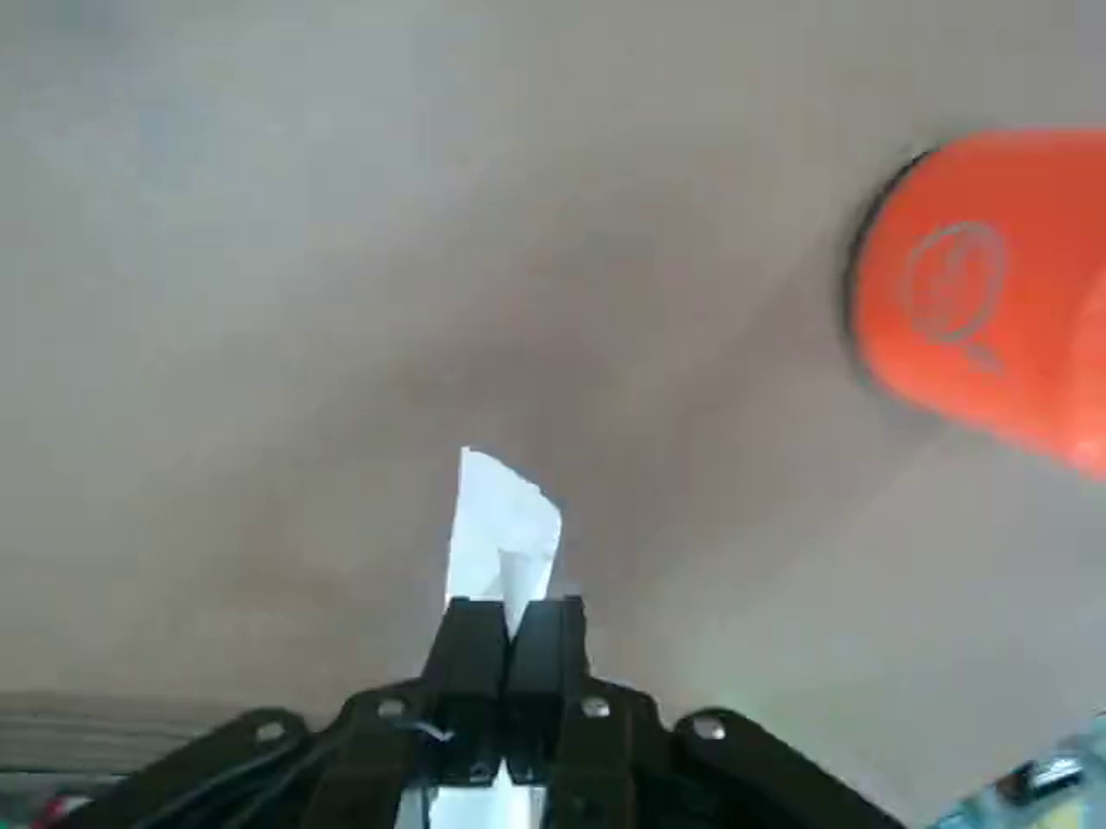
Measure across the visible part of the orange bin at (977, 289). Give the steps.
True size ~ 18.0 cm
Edge pixels: (977, 135), (977, 425)
Size in the image = 425 - 135 = 290 px
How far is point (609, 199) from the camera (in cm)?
39.0
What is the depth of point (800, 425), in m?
0.478
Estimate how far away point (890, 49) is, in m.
0.399
